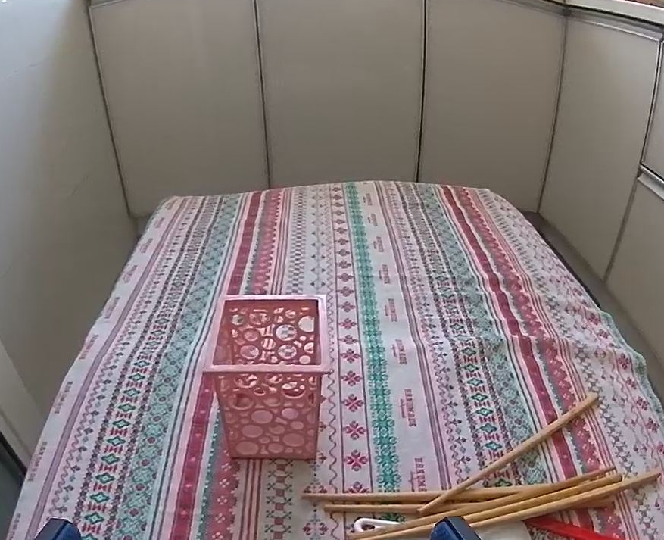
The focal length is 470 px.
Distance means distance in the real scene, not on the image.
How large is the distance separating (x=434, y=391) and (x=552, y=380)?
0.13 m

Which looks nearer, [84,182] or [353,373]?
[353,373]

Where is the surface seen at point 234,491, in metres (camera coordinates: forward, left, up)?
(0.302, 0.069, -0.158)

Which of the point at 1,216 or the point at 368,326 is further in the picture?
the point at 1,216

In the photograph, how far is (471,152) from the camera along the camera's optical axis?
49.32 inches

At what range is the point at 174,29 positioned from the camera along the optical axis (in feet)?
3.29

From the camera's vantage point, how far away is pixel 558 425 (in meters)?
0.36

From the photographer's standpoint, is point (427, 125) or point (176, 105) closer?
point (176, 105)

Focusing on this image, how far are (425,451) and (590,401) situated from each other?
0.19 meters

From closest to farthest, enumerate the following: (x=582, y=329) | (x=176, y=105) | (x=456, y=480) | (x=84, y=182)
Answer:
(x=456, y=480) → (x=582, y=329) → (x=84, y=182) → (x=176, y=105)

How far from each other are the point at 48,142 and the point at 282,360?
72.8cm

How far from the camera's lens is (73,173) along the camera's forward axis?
88.5cm

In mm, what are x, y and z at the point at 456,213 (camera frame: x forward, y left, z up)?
(717, -196, 94)

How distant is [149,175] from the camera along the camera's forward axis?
1199 mm

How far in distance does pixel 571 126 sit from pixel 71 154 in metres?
1.23

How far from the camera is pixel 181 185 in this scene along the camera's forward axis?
1228 millimetres

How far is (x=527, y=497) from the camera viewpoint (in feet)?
0.99

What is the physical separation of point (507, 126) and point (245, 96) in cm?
70.0

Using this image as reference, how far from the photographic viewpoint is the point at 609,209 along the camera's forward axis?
1008 mm

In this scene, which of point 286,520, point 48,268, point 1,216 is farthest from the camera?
point 48,268

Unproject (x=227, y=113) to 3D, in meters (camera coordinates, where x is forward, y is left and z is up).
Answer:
(1.139, 0.248, 0.411)

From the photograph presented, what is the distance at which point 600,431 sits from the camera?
1.208 feet

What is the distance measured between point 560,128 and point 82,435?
4.407ft
